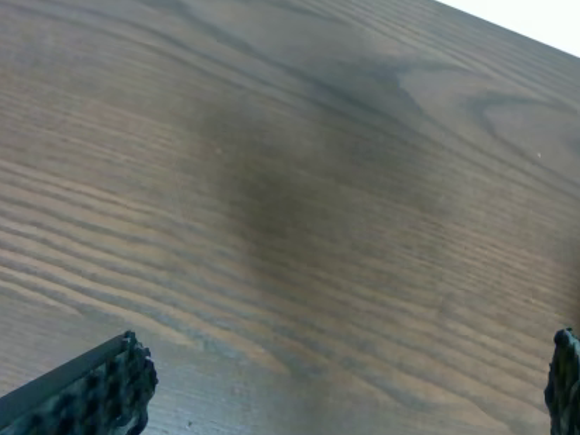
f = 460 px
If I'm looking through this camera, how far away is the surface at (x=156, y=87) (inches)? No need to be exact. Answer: 14 inches or so.
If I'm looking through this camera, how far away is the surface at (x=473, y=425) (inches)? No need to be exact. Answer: 12 inches or so.
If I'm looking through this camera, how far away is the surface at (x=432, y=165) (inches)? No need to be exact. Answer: 14 inches or so.
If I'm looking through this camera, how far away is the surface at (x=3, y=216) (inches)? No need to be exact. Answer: 13 inches or so.
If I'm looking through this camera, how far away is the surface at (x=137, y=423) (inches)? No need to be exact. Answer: 4 inches or so.
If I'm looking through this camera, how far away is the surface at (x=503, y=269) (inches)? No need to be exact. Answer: 13 inches or so.
